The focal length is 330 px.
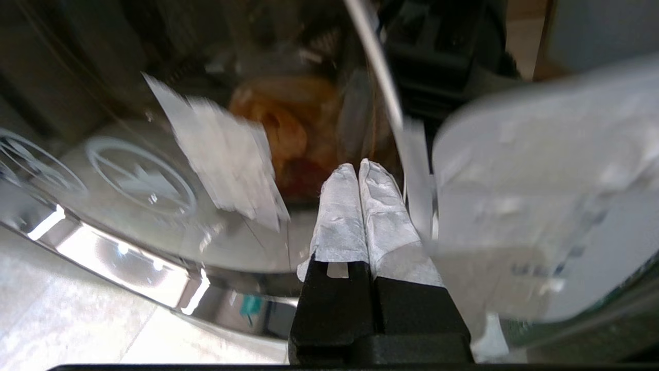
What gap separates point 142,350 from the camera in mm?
729

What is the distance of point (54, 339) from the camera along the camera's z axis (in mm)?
790

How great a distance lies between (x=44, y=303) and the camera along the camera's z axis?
0.861m

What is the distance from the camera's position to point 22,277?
0.923 m

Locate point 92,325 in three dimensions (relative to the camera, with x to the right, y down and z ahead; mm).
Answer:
(-573, 331, 793)

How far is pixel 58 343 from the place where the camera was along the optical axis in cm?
78.0

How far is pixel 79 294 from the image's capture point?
2.811 ft

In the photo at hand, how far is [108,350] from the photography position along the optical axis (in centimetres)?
74.0

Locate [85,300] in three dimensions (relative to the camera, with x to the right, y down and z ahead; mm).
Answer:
(-625, 288, 842)

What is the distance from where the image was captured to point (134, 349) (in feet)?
2.398

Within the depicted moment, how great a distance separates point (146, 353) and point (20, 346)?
0.351 meters

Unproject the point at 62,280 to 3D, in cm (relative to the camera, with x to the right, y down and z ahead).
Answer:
(-72.0, 24.8, 88.4)

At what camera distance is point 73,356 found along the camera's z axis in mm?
735
